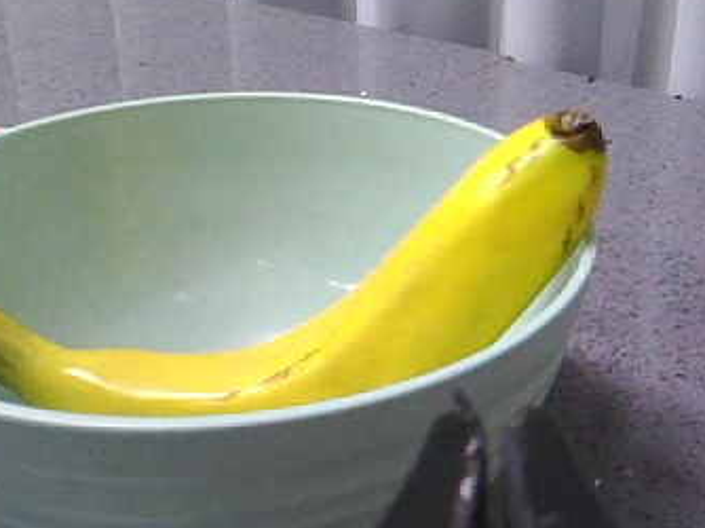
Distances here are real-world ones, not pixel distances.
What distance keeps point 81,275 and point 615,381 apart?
191 millimetres

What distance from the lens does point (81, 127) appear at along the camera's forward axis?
360mm

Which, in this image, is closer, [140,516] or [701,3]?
[140,516]

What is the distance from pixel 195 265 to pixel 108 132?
0.179 ft

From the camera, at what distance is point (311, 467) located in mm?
215

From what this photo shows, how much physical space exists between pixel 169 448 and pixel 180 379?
9.9 centimetres

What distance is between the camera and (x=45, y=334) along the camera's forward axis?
347 millimetres

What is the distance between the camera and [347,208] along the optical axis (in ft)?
1.21

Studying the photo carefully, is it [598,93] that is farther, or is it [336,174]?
[598,93]

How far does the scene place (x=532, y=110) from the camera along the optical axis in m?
0.64

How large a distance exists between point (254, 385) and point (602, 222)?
0.832 feet

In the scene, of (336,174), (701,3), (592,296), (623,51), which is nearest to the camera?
(336,174)

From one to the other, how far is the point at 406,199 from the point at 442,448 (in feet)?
0.84

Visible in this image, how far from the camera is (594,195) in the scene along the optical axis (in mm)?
271

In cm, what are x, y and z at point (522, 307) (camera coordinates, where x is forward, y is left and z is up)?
(27.6, -4.6, -1.2)

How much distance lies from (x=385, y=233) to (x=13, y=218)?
11.8 cm

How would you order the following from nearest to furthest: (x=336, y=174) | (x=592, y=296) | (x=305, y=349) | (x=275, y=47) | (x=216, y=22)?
(x=305, y=349), (x=336, y=174), (x=592, y=296), (x=275, y=47), (x=216, y=22)

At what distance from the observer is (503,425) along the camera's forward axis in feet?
0.35

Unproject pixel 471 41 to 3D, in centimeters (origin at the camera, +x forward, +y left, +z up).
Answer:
(77.3, -9.0, 16.9)

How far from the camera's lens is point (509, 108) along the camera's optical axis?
64.3 centimetres

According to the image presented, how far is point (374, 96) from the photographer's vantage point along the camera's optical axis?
0.66 meters

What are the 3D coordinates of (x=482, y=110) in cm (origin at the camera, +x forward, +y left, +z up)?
(63.8, -8.1, 9.6)

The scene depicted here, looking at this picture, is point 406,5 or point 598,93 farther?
point 406,5
